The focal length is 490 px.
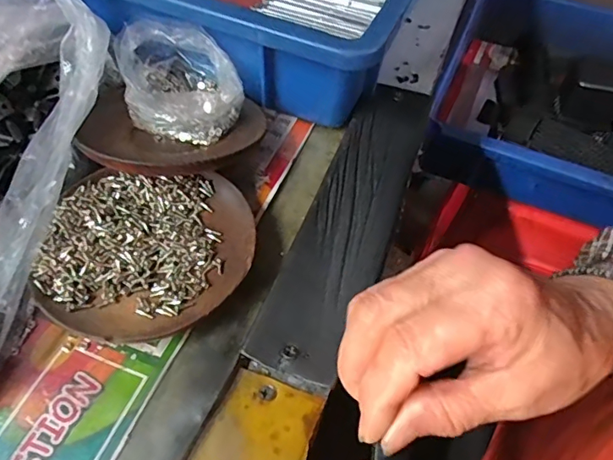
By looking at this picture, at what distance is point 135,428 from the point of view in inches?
8.69

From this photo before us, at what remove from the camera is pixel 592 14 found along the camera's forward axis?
584 millimetres

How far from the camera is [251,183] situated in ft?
1.019

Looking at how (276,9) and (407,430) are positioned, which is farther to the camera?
(276,9)

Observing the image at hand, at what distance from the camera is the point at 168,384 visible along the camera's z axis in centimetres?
23.2

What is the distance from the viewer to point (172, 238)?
270mm

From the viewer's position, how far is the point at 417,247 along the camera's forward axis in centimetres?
104.2

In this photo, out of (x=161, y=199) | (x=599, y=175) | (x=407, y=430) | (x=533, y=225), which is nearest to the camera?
(x=407, y=430)

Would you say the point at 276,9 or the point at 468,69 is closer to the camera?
the point at 276,9

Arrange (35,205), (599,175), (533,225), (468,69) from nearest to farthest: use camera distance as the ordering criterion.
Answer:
(35,205)
(599,175)
(533,225)
(468,69)

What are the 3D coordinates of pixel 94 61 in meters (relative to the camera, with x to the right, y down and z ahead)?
(-0.129, -0.103, 0.301)

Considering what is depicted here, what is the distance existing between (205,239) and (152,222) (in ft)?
0.103

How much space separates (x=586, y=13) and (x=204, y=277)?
22.73 inches

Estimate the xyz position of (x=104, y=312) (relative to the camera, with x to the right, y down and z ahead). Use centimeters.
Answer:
(-10.0, 4.1, 24.4)

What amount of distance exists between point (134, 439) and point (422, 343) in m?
0.136

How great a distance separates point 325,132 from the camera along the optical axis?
34.3 centimetres

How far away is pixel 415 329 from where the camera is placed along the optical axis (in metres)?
0.178

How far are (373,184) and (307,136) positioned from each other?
63 mm

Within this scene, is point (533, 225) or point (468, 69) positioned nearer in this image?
point (533, 225)

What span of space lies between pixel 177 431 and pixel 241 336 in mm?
53

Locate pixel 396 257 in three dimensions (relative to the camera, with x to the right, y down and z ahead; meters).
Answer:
(0.195, 0.060, 1.075)

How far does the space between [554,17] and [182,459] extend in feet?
2.092

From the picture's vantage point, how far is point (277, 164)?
12.71 inches
